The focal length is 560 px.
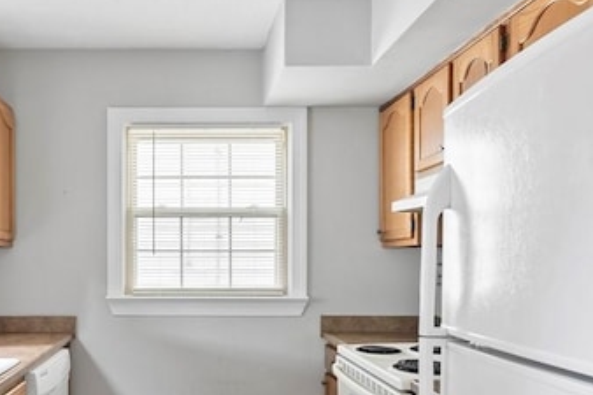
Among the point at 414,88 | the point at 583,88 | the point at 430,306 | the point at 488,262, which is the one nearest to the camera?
the point at 583,88

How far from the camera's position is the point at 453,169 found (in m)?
1.13

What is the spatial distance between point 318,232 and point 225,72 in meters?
1.02

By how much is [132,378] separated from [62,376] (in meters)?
0.46

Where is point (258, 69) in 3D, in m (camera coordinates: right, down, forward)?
(-0.22, -0.70, 3.22)

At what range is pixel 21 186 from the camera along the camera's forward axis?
292cm

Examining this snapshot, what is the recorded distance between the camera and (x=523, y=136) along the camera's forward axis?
0.90 meters

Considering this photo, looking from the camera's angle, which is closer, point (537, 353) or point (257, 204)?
point (537, 353)

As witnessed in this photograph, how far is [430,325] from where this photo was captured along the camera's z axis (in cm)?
116

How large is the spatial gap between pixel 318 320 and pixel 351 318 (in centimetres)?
19

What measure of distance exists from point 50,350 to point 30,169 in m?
1.07

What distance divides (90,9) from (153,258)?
4.27 feet

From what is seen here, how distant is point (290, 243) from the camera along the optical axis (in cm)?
316

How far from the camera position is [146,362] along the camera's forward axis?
9.67 feet

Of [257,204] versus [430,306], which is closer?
[430,306]

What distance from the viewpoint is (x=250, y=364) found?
3047 millimetres

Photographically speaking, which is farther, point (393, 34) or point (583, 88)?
point (393, 34)

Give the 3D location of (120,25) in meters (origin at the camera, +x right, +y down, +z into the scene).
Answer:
(-0.88, -0.85, 2.80)

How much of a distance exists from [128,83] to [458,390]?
2588 millimetres

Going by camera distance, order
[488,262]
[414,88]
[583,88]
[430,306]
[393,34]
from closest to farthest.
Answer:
[583,88]
[488,262]
[430,306]
[393,34]
[414,88]

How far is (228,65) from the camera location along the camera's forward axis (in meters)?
3.20

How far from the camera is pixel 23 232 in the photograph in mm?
2897

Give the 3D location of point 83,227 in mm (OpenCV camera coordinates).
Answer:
(-1171, 158, 2968)
